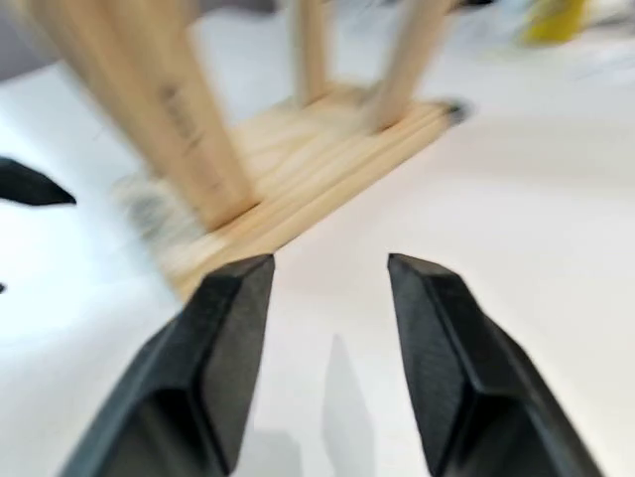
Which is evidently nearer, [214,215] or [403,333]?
[403,333]

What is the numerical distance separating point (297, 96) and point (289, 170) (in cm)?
11.3

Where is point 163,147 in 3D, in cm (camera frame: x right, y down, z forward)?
(-7.0, -4.7, 13.4)

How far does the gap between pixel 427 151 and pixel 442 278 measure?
211 millimetres

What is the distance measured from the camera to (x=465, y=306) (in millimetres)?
64

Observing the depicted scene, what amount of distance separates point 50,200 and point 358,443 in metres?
0.194

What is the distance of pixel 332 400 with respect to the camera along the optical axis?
13.5 cm

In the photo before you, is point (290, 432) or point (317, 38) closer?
point (290, 432)

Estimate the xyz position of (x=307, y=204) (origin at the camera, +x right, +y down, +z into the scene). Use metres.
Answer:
(-0.010, -0.031, 0.194)

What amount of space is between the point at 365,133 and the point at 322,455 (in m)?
0.210

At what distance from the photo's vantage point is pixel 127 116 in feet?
0.397

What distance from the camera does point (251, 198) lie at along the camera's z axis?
190 mm

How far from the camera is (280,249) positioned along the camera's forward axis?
20.0 cm

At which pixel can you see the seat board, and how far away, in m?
(328,170), 0.211 m

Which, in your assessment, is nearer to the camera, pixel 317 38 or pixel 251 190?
pixel 251 190

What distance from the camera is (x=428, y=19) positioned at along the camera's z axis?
17.8cm

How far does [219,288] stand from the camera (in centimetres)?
6.8

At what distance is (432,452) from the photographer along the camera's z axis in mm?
66
